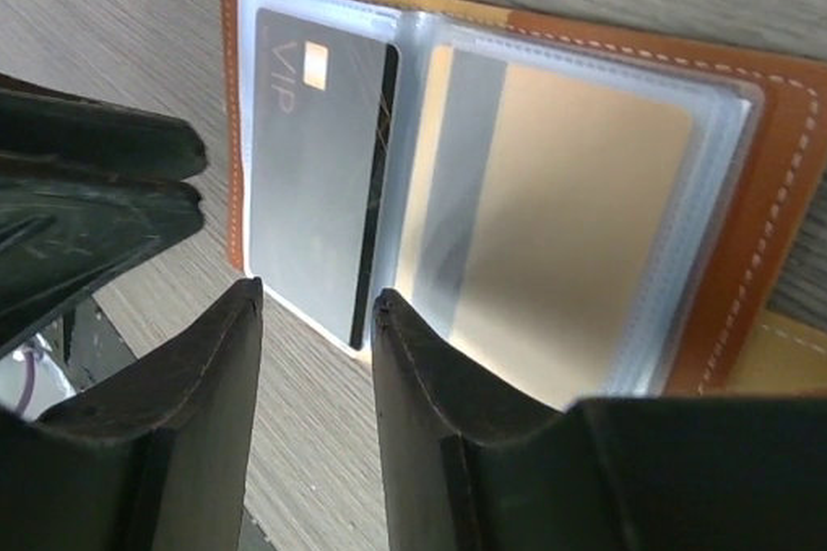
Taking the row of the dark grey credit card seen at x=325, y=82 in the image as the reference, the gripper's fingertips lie below it.
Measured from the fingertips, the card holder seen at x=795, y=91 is 9.9 cm away.
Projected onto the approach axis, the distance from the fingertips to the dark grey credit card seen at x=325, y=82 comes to 4.8 cm.
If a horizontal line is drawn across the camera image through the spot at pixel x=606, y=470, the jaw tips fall above it.
